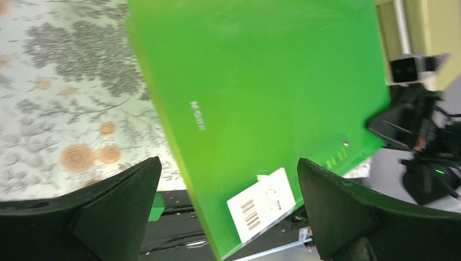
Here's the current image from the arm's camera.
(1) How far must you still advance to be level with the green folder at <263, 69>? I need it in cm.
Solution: 10.3
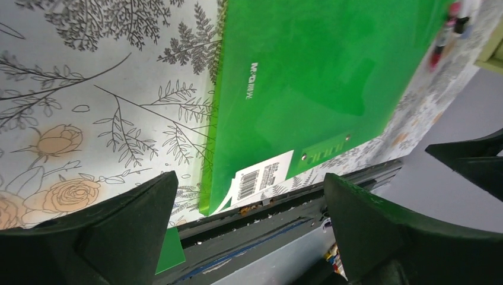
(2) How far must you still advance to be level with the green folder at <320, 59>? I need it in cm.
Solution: 10.6
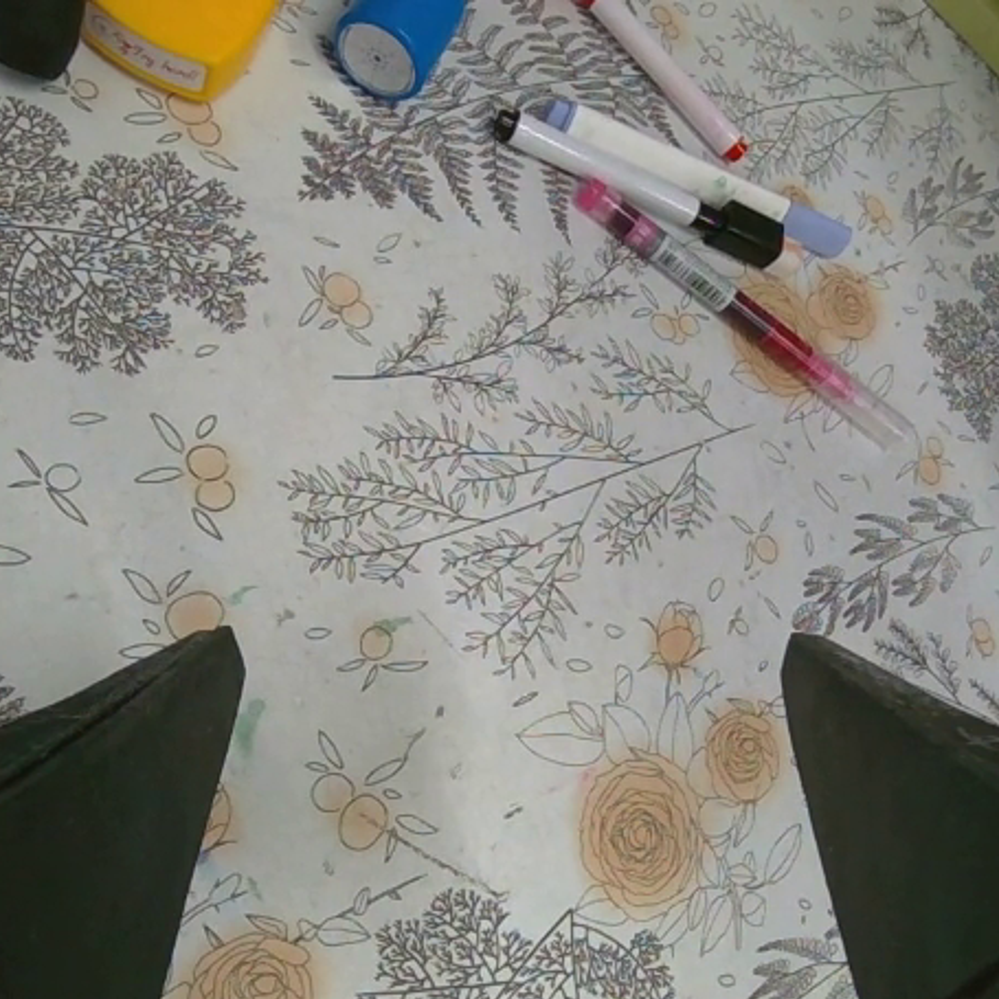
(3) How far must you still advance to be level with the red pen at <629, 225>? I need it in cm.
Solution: 18.3
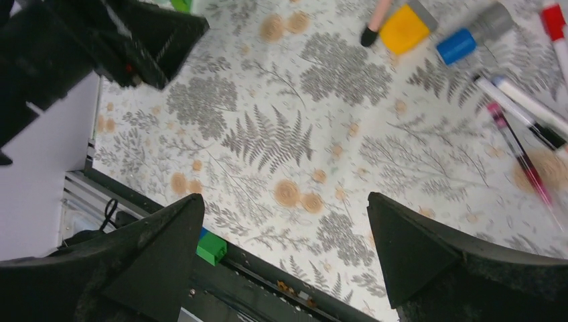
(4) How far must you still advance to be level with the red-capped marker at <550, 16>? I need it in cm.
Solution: 20.1
